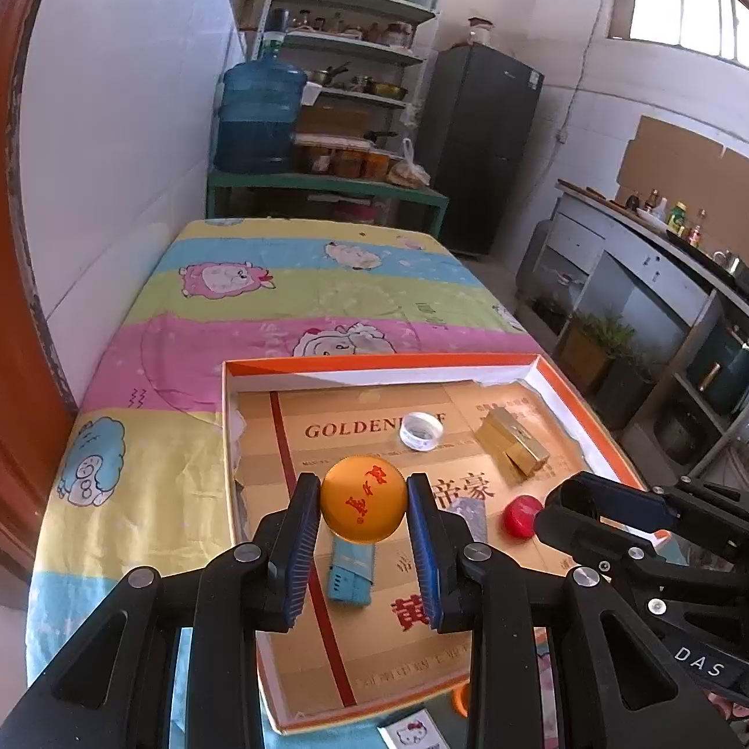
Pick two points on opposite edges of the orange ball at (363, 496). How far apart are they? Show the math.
True span ≈ 3.0 cm
Opposite edges: (363, 455), (363, 543)
Span in pixels = 543 - 455 = 88 px
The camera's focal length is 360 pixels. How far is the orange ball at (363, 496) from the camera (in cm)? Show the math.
Distance from the camera = focal length × true span / span in pixels = 360 × 3.0 / 88 = 12.3 cm
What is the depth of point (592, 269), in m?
1.182
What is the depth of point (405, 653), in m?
0.150
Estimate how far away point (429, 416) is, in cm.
26.4
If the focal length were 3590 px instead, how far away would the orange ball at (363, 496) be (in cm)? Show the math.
Distance from the camera = focal length × true span / span in pixels = 3590 × 3.0 / 88 = 122.4 cm
